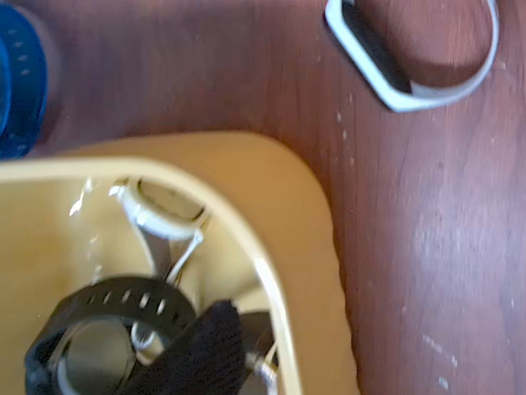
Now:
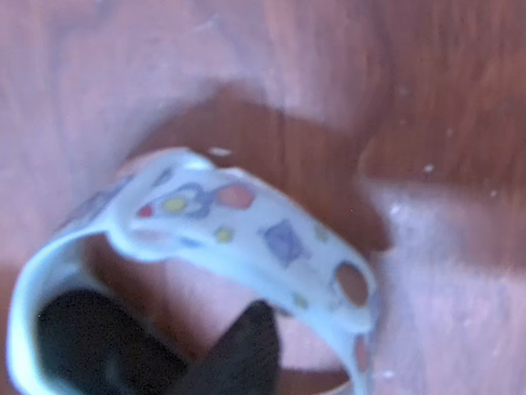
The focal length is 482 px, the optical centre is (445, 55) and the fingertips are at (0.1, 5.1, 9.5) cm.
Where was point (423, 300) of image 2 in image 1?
[525, 9]
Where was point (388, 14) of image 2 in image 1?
out of view
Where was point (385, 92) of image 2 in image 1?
out of view
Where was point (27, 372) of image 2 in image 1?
[334, 21]
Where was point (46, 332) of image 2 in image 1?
[341, 8]
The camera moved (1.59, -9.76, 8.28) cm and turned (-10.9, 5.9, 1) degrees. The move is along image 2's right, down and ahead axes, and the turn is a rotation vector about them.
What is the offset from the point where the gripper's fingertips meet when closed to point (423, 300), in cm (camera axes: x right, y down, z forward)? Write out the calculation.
Match in image 1: (525, 9)
Lens distortion: small
Without the rotation = (525, 9) rotated by (10.9, -5.9, -1) degrees = (475, -86)
Parallax in y = -86 - 300 = -386 px
Pixels from centre = -86 - 55 = -141 px
Depth = (focal length * move down - pixels from centre * move ahead) / parallax = (482 * (-9.76) - (-141) * 8.28) / (-386) = (-4704.32 - (-1167.48)) / (-386) = -3536.84 / (-386) = 9.2 cm
Right of the camera: about -0.4 cm
Down from the camera: about 4.3 cm
From the fingertips = (right, down, depth) - fingertips = (-0.4, 4.3, 9.2) - (0.1, 5.1, 9.5) = (-0.5, -0.8, -0.3) cm
Would the fingertips close on that exact spot? yes
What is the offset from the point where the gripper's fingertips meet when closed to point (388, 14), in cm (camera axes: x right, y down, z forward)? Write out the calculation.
Match in image 1: out of view, so can't triangulate
Depth: about 7.8 cm
Right of the camera = (x - centre x) * depth / focal length = (388 - 445) * 7.8 / 482 = -0.9 cm
Down from the camera = (y - centre y) * depth / focal length = (14 - 55) * 7.8 / 482 = -0.7 cm
From the fingertips = (right, down, depth) - fingertips = (-0.9, -0.7, 7.8) - (0.1, 5.1, 9.5) = (-1.0, -5.8, -1.7) cm
Would the fingertips close on that exact spot? no
